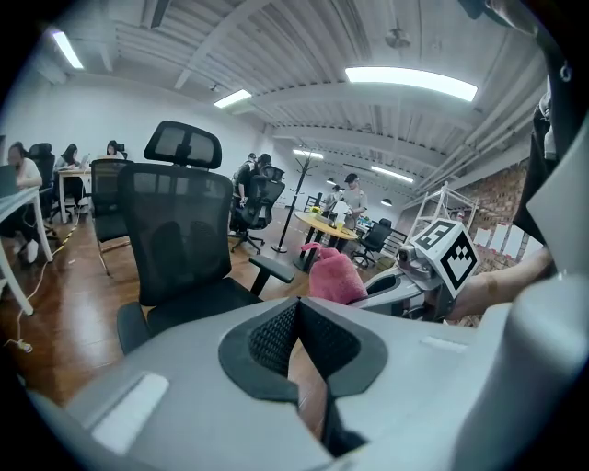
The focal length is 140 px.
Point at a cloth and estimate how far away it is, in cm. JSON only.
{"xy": [336, 275], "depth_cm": 17.6}
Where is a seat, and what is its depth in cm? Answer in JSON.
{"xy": [199, 299], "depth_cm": 48.2}
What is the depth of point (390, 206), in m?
4.322
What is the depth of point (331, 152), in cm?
443.3
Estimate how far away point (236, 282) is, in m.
0.636
